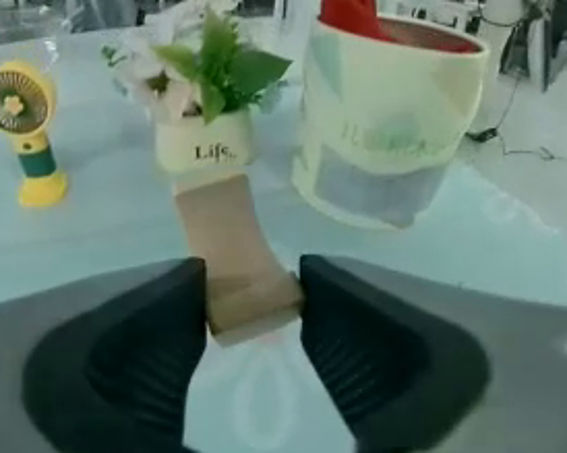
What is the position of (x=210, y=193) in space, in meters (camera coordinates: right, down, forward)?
(-0.027, -0.011, 0.115)

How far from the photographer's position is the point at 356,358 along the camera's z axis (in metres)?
0.090

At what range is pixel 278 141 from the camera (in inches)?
16.72

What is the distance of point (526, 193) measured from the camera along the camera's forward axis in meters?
1.479

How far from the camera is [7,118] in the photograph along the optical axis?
0.750 ft

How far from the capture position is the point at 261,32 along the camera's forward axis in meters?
1.003

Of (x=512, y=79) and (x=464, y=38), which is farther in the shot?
(x=512, y=79)

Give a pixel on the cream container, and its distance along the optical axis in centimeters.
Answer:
(390,145), 25.6 centimeters

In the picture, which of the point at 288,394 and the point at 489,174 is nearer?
the point at 288,394

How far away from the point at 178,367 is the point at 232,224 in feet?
0.166

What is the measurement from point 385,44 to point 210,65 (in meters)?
0.160

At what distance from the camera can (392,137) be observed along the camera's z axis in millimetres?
250

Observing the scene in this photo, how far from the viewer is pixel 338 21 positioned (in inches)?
8.58

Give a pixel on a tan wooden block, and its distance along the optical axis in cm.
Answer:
(239,253), 11.4 cm

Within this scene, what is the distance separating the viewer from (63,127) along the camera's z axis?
0.394 m

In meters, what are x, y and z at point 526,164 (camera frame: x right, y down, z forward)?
(1.470, -0.262, 1.656)

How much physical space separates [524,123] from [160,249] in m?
2.733

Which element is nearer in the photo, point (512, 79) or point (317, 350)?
point (317, 350)

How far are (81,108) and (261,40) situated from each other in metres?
0.716
